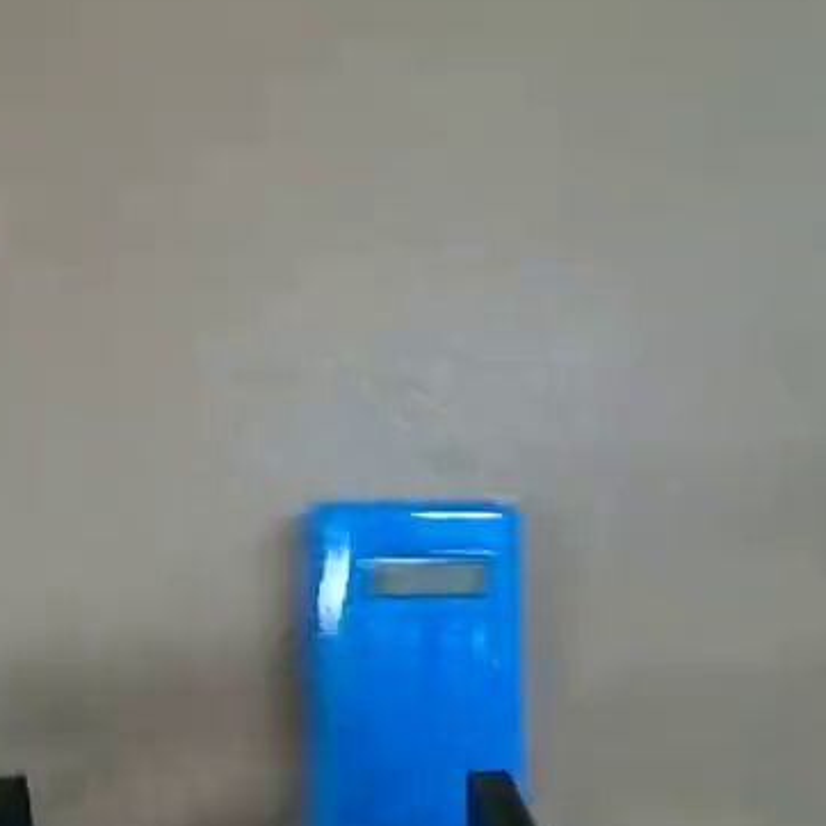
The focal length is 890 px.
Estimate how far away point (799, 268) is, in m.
0.271
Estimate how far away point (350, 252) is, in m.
0.265
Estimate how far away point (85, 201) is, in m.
0.263
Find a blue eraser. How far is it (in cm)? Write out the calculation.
Location: (409, 596)
Opposite edges: (308, 729), (520, 725)
Span in the image = √((520 - 308)² + (729 - 725)²) = 212 px
Physical span ≈ 5.4 cm
Distance = focal length × physical span / span in the image = 890 × 5.4 / 212 = 22.7 cm
